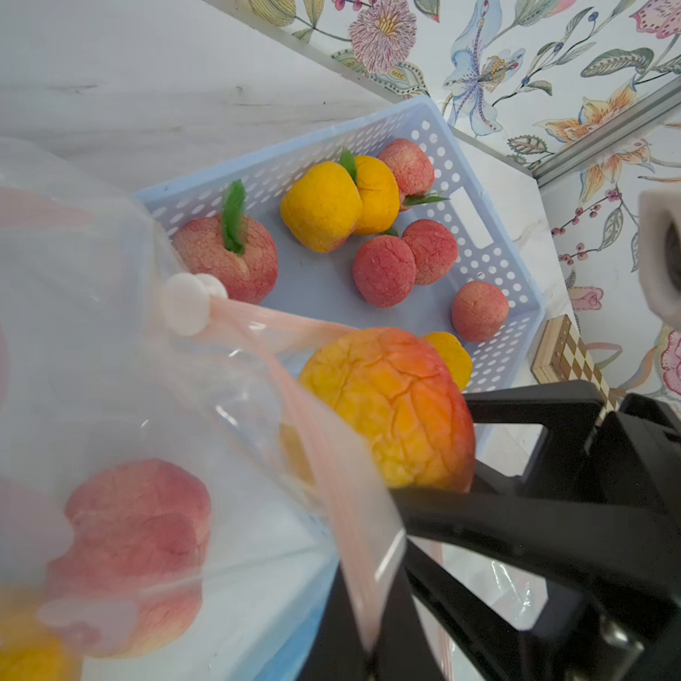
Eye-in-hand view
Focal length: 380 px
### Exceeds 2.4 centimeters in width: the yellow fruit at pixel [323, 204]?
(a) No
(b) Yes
(b)

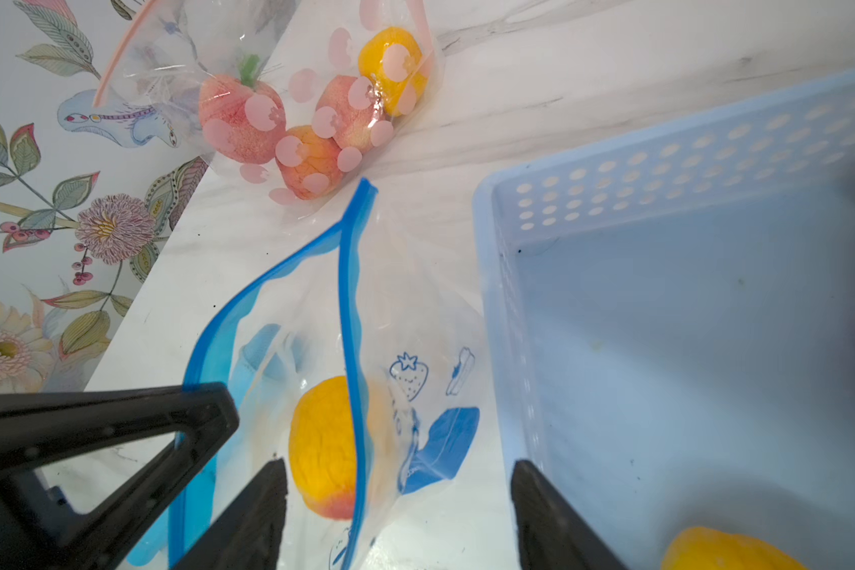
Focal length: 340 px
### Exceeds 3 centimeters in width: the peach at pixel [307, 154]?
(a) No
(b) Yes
(b)

